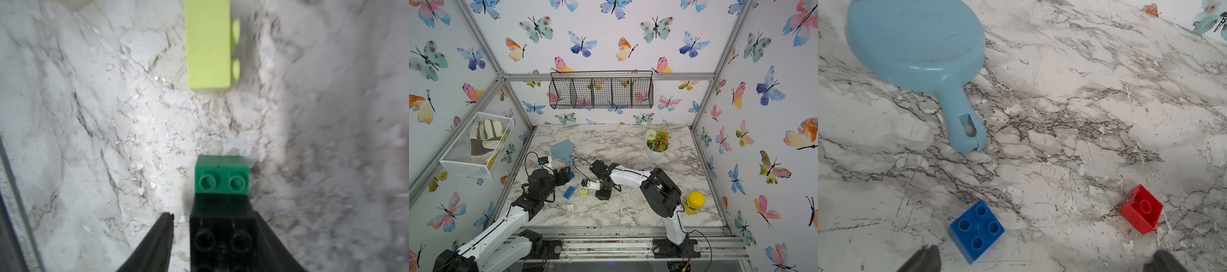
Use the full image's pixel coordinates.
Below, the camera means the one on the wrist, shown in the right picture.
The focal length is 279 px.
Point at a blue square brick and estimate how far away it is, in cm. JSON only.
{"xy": [976, 230], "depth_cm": 21.6}
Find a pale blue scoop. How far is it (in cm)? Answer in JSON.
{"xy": [918, 43], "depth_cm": 28.3}
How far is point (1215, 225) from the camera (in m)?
0.33
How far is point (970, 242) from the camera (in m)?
0.21
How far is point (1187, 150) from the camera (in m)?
0.39
